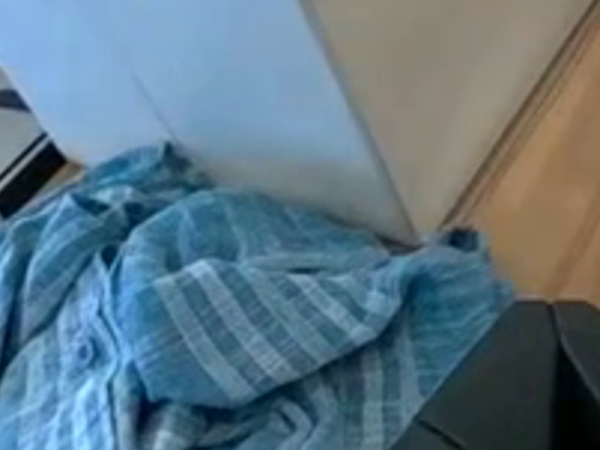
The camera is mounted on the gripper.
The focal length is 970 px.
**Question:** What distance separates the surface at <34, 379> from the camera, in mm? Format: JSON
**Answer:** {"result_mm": 450}

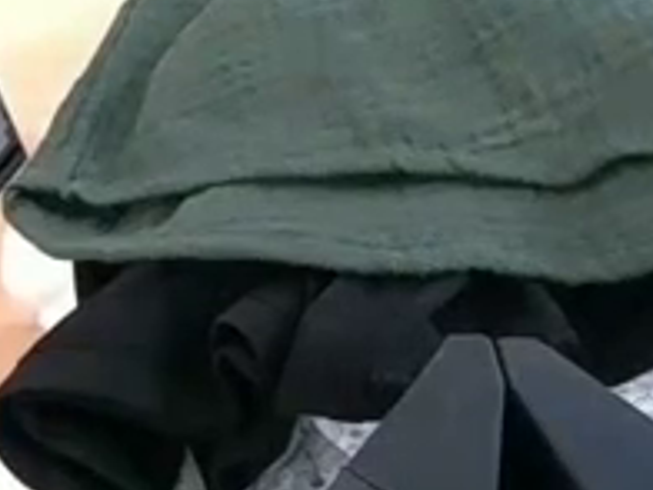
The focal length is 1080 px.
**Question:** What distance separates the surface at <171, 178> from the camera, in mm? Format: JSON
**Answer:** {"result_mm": 252}

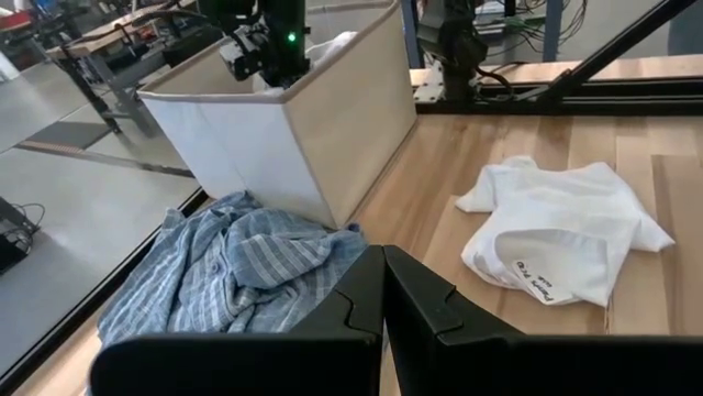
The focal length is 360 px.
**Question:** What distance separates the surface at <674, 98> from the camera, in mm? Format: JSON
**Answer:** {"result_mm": 489}

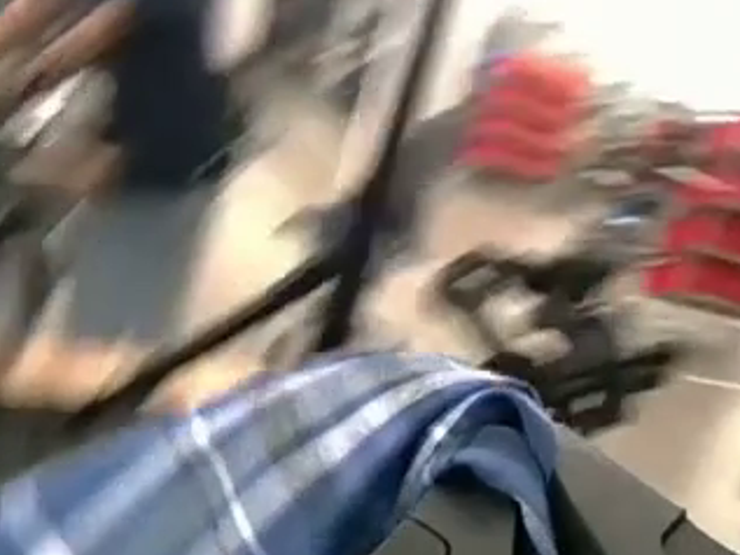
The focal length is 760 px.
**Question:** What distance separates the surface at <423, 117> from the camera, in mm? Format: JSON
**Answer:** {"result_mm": 722}

